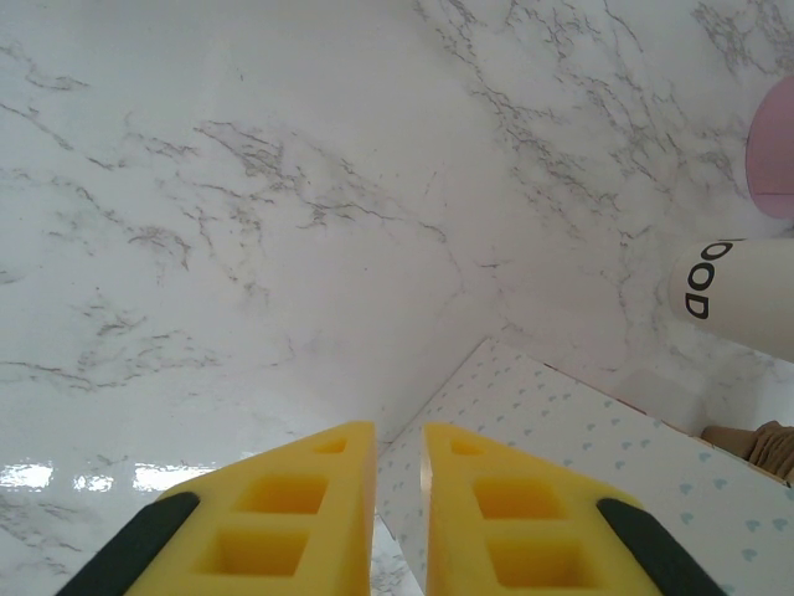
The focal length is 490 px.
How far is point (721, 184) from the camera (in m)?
0.35
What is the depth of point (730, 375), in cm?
39.3
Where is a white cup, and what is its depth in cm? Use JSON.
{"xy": [732, 286], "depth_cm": 29.9}
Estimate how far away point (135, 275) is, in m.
0.21
